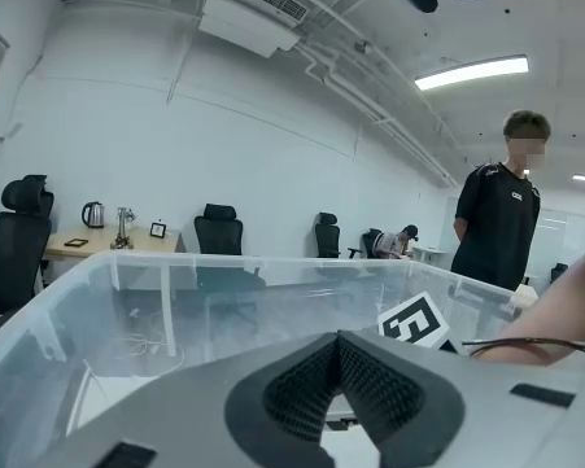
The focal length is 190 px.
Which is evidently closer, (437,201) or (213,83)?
(213,83)

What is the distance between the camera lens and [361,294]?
1.238 feet

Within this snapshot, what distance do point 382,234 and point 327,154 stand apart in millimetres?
1556

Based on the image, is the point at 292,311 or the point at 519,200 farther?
the point at 519,200

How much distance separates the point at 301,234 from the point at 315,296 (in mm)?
2336

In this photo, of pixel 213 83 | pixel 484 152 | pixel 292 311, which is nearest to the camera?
pixel 292 311

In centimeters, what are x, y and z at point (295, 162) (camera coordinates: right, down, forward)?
(1.4, -91.5, 245.5)

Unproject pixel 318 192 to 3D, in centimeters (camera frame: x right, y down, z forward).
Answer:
(35.0, -58.1, 268.1)

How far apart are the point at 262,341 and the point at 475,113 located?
15.236 feet

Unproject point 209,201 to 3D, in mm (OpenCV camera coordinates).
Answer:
(-896, -343, 2097)

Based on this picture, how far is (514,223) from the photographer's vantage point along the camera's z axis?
0.51m

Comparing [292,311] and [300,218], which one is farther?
[300,218]

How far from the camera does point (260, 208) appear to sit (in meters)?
2.36

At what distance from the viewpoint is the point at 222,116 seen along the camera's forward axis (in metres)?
1.97

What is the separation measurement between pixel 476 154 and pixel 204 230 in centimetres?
593.4

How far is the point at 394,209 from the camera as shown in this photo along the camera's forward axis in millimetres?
3543

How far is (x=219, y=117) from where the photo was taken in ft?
6.45

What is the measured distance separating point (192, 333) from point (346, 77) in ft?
9.52

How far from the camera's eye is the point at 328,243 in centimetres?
267.0

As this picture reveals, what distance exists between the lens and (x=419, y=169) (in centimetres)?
379.5

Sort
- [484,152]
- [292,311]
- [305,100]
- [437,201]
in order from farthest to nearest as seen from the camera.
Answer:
[437,201] > [484,152] > [305,100] > [292,311]

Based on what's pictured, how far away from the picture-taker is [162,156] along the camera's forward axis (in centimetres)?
179.6

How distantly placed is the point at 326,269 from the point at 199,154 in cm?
212.3
